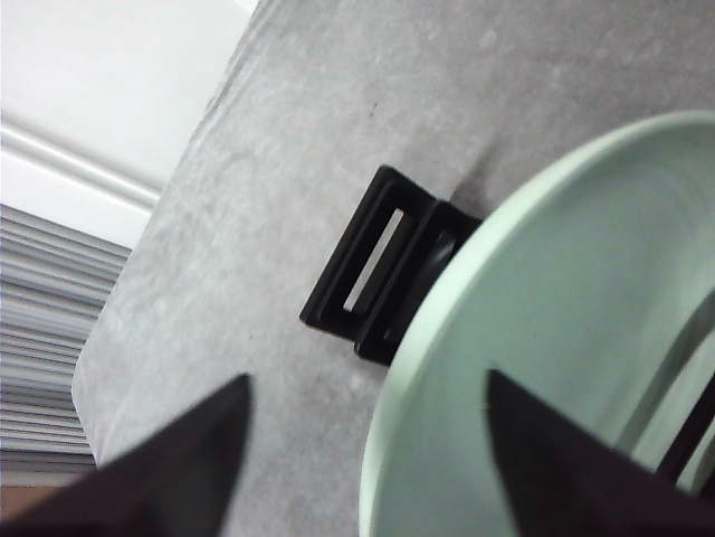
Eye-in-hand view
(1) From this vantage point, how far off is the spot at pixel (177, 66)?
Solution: 1.326 m
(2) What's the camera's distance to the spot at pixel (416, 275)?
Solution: 0.311 m
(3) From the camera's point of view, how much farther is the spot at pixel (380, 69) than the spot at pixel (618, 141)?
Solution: 0.370 m
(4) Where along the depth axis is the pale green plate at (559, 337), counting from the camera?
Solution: 0.170 m
